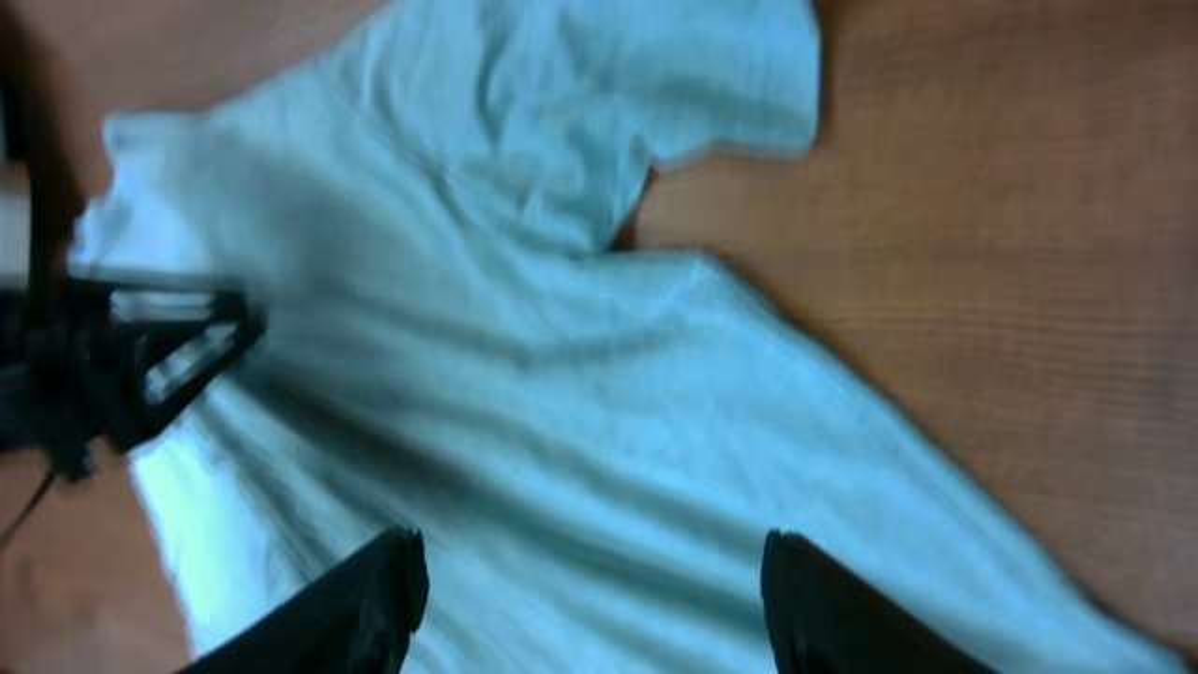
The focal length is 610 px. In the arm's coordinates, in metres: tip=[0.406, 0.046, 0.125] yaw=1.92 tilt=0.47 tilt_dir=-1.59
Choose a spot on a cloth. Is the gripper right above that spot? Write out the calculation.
Cloth: pixel (521, 392)
Where the gripper would land: (760, 346)
Error right in the picture ≈ -0.100 m
Error up in the picture ≈ -0.034 m
Picture right, in the arm's axes = (cos(yaw), sin(yaw)) = (cos(1.92), sin(1.92)) = (-0.342, 0.940)
Picture up, in the arm's axes = (-sin(yaw), cos(yaw)) = (-0.940, -0.342)
Move = error right × picture right + error up × picture up = -0.100 × (-0.342, 0.940) + (-0.034) × (-0.940, -0.342) = (0.066, -0.082) m
Goal = tip + move = (0.406, 0.046) + (0.066, -0.082) = (0.472, -0.036) m
Length of the move = √(0.066² + (-0.082)²) = 0.105 m
Lined up (within 0.02 m)? 0.105 ≥ 0.02, so no
